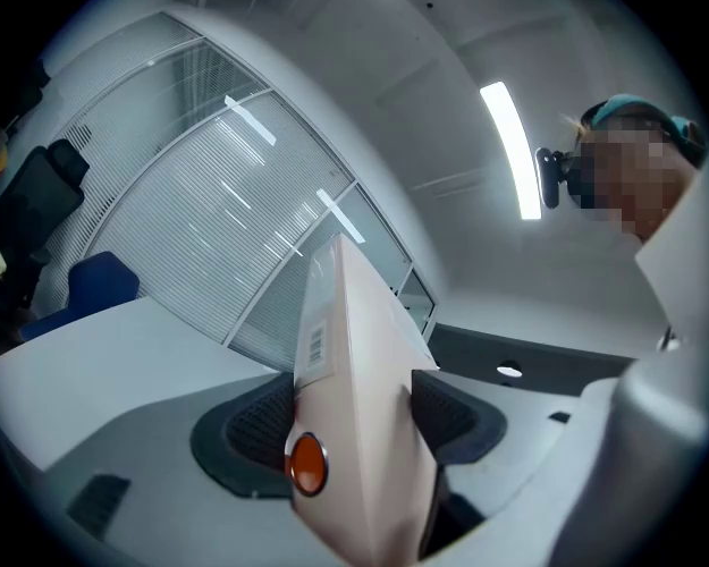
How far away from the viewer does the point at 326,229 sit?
50.36 inches

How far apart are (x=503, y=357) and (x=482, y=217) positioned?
3096 mm

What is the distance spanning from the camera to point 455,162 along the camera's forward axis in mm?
1666

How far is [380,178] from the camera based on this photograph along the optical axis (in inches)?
61.08

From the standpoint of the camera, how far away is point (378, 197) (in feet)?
5.077

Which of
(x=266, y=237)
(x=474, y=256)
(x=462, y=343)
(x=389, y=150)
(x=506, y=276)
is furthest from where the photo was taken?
(x=462, y=343)

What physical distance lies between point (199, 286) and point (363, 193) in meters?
1.456

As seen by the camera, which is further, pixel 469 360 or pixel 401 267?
pixel 469 360

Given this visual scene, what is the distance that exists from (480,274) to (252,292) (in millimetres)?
3008

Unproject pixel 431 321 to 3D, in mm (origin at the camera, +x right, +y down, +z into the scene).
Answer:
(1129, 555, 2349)

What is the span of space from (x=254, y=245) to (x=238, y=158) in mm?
608

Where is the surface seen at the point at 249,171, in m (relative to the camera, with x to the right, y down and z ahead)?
(-0.686, -0.736, 0.895)

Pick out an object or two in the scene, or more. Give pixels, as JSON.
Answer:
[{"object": "orange round sticker", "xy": [305, 464]}, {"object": "box", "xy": [352, 370]}]

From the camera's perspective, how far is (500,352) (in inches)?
113.50

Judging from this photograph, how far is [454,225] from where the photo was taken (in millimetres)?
2396

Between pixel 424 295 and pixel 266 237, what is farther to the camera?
pixel 424 295

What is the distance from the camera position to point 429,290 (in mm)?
2221

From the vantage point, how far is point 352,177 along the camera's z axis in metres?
1.363
